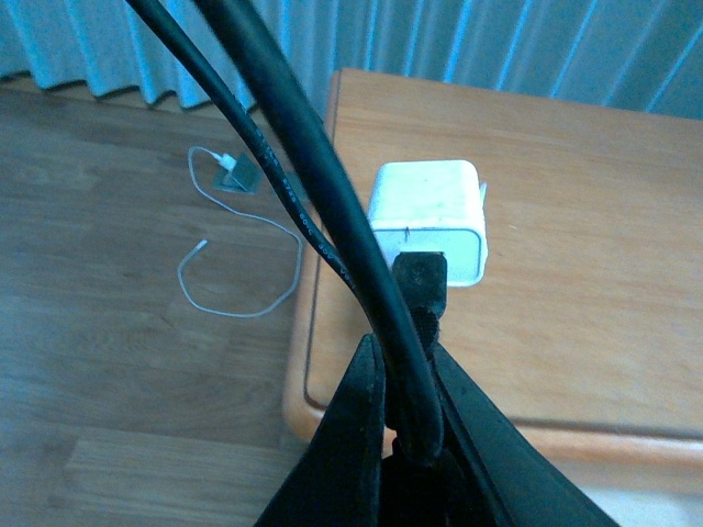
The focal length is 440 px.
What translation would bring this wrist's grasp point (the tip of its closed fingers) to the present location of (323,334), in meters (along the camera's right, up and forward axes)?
(-0.022, -0.011, 0.116)

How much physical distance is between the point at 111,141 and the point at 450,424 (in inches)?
54.61

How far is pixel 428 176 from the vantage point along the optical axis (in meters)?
0.16

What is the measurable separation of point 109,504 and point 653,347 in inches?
26.83

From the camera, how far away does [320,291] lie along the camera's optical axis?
0.780 ft

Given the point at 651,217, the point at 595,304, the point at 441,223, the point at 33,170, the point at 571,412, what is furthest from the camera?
the point at 33,170

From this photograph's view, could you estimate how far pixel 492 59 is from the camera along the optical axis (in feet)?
3.99

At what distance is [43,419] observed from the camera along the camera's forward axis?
67.2 centimetres

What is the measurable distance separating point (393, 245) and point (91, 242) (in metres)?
0.99

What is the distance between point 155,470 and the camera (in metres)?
0.64

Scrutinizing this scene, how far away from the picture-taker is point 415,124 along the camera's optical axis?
394 mm

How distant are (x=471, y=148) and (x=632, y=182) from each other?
14.0cm

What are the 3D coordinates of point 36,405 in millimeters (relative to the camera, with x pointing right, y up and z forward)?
(-497, -216, 687)

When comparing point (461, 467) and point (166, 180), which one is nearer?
point (461, 467)

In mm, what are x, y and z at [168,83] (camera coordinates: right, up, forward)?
(-564, 575, 1347)

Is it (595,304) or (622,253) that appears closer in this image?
(595,304)

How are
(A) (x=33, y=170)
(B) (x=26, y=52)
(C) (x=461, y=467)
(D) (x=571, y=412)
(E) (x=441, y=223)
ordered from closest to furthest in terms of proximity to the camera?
(C) (x=461, y=467)
(E) (x=441, y=223)
(D) (x=571, y=412)
(A) (x=33, y=170)
(B) (x=26, y=52)

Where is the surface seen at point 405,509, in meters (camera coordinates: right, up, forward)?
(0.009, -0.039, 0.071)

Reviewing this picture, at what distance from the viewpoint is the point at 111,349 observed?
2.530ft

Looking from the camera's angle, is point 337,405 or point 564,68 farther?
point 564,68

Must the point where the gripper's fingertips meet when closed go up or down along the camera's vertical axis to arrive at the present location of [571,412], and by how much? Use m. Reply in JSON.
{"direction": "down", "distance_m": 0.045}

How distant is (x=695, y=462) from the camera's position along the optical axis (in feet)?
0.67

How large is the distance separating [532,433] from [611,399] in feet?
0.16

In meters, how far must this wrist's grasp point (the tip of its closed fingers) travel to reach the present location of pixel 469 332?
0.14

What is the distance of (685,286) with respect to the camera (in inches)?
11.01

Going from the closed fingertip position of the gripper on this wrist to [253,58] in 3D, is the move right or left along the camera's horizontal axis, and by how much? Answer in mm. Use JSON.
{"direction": "left", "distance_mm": 20}

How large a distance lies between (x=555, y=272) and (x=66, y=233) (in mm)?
1015
